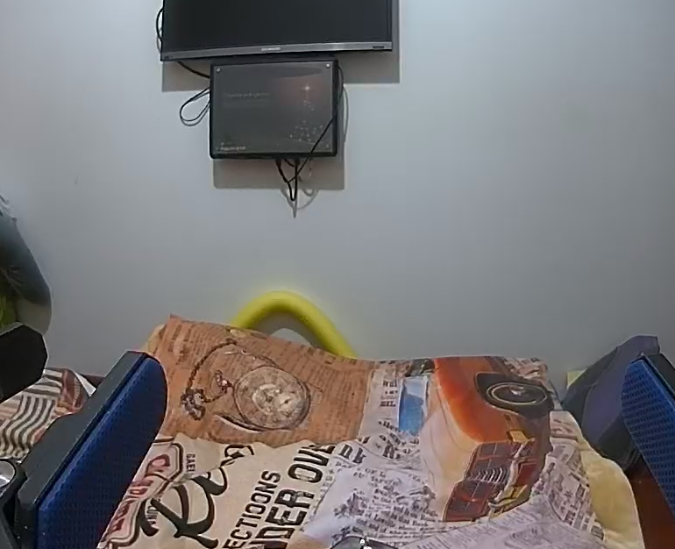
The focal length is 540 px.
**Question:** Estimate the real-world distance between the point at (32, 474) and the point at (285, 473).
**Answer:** 0.58m

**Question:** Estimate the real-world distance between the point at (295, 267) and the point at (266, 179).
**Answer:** 0.29m

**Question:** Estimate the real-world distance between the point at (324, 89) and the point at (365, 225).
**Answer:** 0.43m

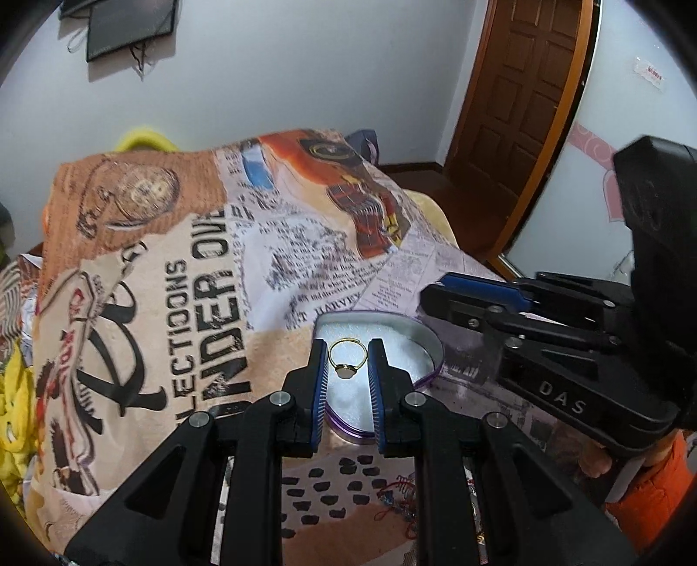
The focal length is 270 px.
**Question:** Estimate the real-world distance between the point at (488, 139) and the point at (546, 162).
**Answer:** 0.91m

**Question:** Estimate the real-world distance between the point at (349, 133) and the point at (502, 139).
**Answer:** 1.04m

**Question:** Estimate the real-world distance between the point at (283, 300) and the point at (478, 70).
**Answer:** 2.08m

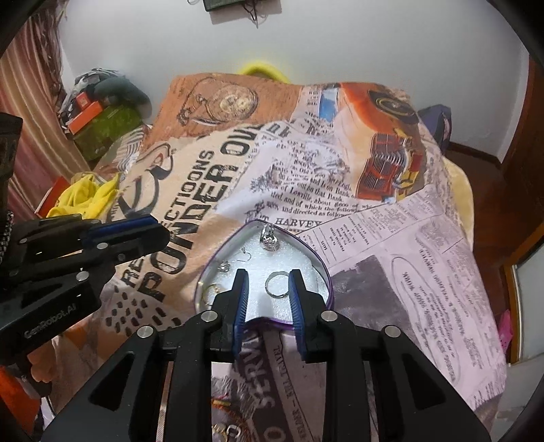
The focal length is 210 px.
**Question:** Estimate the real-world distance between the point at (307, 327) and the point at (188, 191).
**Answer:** 0.23m

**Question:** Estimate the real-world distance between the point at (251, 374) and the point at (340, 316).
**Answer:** 0.09m

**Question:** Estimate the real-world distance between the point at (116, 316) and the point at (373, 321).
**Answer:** 0.23m

